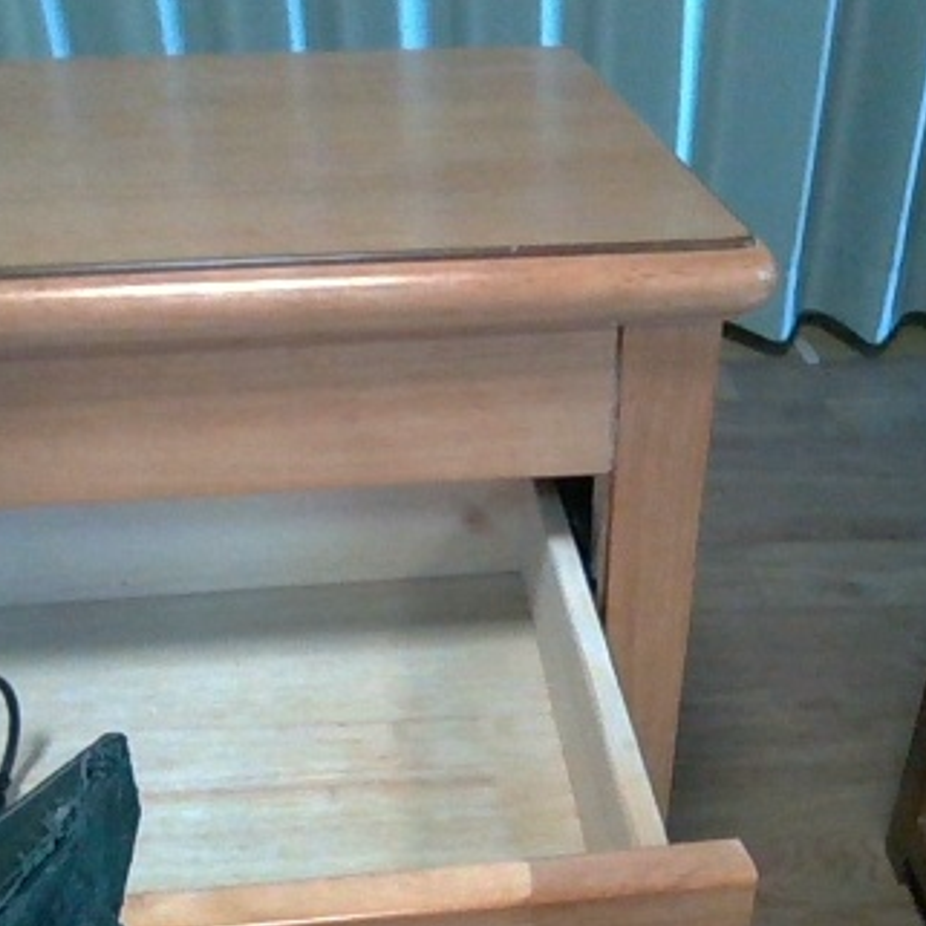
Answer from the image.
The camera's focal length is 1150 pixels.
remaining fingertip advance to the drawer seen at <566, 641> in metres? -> 0.270 m.
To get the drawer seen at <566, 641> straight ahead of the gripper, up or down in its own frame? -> Down.
